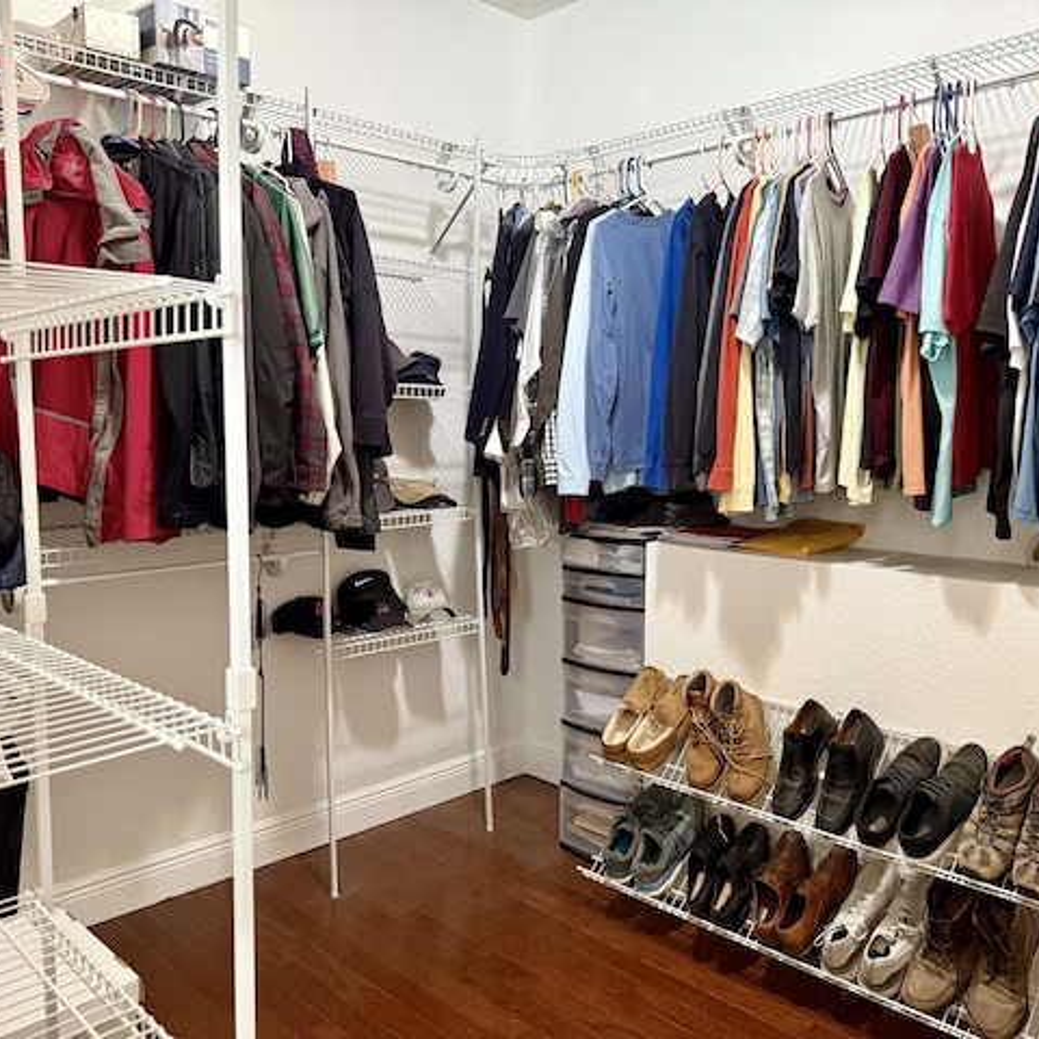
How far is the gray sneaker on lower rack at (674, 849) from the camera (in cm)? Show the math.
Opposite edges: (688, 795), (639, 892)
Physical size parallel to the image plane ≈ 26.4 cm
Size in pixels = √((688 - 639)² + (892 - 795)²) = 109 px
Focal length ≈ 1000 px
Distance from the camera = focal length × physical size / size in pixels = 1000 × 26.4 / 109 = 242.2 cm
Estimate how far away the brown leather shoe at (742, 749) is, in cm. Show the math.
Opposite edges: (736, 681), (750, 804)
Physical size parallel to the image plane ≈ 28.3 cm
Size in pixels = √((750 - 736)² + (804 - 681)²) = 124 px
Distance from the camera = focal length × physical size / size in pixels = 1000 × 28.3 / 124 = 228.2 cm
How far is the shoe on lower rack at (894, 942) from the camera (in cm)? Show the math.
Opposite edges: (924, 874), (871, 991)
Physical size parallel to the image plane ≈ 26.0 cm
Size in pixels = √((924 - 871)² + (991 - 874)²) = 128 px
Distance from the camera = focal length × physical size / size in pixels = 1000 × 26.0 / 128 = 203.1 cm
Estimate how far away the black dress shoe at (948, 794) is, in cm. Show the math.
Opposite edges: (987, 756), (899, 845)
Physical size parallel to the image plane ≈ 24.6 cm
Size in pixels = √((987 - 899)² + (845 - 756)²) = 125 px
Distance from the camera = focal length × physical size / size in pixels = 1000 × 24.6 / 125 = 196.8 cm
